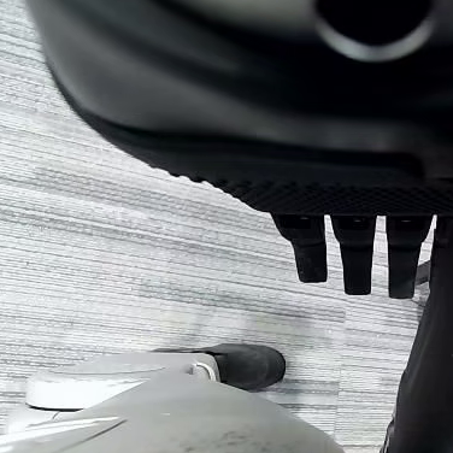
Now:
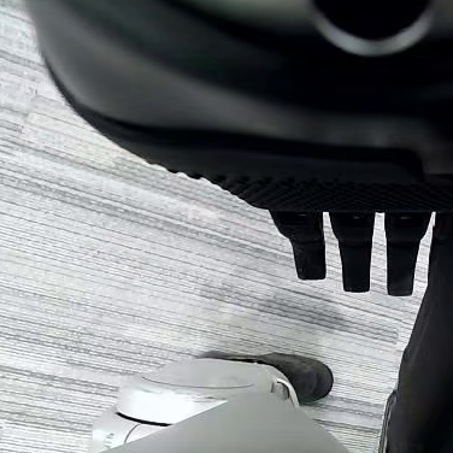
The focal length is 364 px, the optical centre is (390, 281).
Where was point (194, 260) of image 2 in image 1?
[128, 262]
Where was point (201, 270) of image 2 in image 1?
[137, 270]
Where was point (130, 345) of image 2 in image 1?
[72, 352]
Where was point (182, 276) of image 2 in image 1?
[117, 278]
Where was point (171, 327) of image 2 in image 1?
[112, 329]
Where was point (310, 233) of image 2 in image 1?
on the gripper
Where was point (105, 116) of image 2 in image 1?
on the gripper
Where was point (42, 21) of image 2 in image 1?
on the gripper
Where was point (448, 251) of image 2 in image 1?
on the gripper
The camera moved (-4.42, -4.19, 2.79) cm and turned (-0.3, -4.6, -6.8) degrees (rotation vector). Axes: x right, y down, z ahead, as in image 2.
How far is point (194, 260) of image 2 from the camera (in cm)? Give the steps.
Same point in image 1: (128, 262)
Lens distortion: small
Without the rotation = (128, 262) rotated by (0.3, 4.6, 6.8) degrees = (174, 233)
Parallax in y = 233 - 260 = -27 px
Pixels from centre = 233 - 281 = -48 px
Depth = (focal length × move down - pixels from centre × move ahead) / parallax = (364 × (-4.19) - (-48) × 2.79) / (-27) = (-1525.16 - (-133.92)) / (-27) = -1391.24 / (-27) = 51.5 cm
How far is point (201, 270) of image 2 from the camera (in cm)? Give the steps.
Same point in image 1: (137, 270)
Lens distortion: small
Without the rotation = (137, 270) rotated by (0.3, 4.6, 6.8) degrees = (181, 242)
Parallax in y = 242 - 270 = -28 px
Pixels from centre = 242 - 281 = -39 px
Depth = (focal length × move down - pixels from centre × move ahead) / parallax = (364 × (-4.19) - (-39) × 2.79) / (-28) = (-1525.16 - (-108.81)) / (-28) = -1416.35 / (-28) = 50.6 cm
